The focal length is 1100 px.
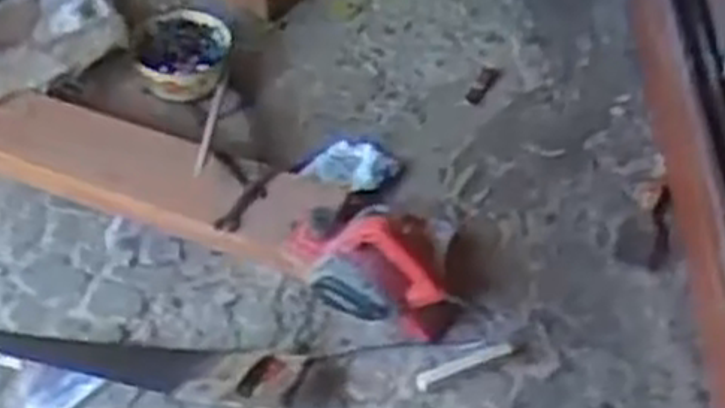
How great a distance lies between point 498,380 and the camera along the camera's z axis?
1.521 metres

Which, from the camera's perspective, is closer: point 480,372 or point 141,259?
point 480,372

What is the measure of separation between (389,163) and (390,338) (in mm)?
350

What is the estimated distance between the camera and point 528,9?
2.069 metres

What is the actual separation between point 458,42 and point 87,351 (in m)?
0.873

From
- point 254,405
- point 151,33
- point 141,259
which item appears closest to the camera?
point 254,405

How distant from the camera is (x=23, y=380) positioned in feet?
5.128

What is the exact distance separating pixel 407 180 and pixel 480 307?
0.325 metres

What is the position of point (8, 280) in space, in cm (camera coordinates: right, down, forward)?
(-54.2, 11.7, 168.7)

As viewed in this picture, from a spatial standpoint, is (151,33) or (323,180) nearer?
(323,180)

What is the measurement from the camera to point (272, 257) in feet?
5.390

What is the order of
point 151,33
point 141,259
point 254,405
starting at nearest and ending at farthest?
point 254,405 < point 141,259 < point 151,33

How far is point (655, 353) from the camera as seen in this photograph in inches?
61.70

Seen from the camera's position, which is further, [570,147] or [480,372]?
[570,147]

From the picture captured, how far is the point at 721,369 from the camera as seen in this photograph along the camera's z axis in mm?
1497

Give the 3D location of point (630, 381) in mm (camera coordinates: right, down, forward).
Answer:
(372, 247, 1518)

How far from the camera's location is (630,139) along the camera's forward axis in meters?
1.891

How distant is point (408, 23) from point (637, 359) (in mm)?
821

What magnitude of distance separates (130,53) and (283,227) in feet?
1.535

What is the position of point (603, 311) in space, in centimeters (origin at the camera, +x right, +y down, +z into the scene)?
(35.7, 16.0, 162.7)

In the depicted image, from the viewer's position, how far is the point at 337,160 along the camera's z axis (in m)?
1.824

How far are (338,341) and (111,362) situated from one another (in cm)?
32.6

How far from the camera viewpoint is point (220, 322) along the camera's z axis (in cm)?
163.1
